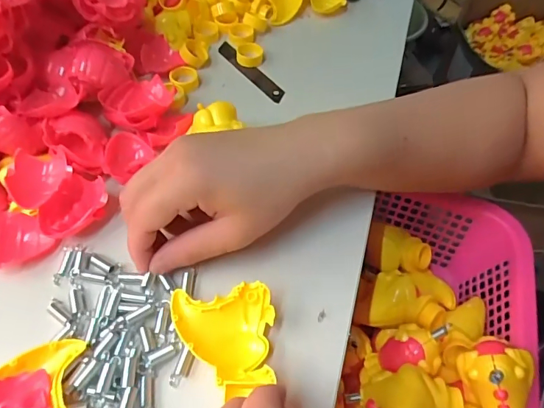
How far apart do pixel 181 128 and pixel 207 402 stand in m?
0.196

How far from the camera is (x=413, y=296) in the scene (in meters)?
0.372

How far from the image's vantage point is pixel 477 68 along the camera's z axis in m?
1.102

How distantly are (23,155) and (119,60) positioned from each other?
0.377ft

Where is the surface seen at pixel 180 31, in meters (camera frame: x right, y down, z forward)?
(-0.090, -0.171, 0.425)

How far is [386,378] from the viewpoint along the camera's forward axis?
0.302 meters

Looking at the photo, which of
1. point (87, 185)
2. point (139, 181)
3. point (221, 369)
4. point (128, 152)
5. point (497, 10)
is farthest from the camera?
point (497, 10)

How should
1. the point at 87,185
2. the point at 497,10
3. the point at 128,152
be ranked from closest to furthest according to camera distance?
the point at 87,185
the point at 128,152
the point at 497,10

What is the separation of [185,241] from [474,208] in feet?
0.951

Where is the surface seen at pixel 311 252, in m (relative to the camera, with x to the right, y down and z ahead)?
(0.028, 0.034, 0.303)

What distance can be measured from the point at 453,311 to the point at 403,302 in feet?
0.177

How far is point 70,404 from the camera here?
9.11 inches

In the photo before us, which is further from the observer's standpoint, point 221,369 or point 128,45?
point 128,45

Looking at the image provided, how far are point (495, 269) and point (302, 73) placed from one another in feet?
1.032

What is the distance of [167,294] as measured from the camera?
0.898 feet

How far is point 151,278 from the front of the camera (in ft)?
0.906

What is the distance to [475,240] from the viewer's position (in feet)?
1.389

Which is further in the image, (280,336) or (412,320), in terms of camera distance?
(412,320)

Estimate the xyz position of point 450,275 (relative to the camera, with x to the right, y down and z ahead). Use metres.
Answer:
(0.194, 0.077, 0.457)

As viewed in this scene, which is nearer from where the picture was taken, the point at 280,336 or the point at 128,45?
the point at 280,336

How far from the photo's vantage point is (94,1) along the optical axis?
0.347 meters

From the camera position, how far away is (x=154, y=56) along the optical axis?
0.395 metres
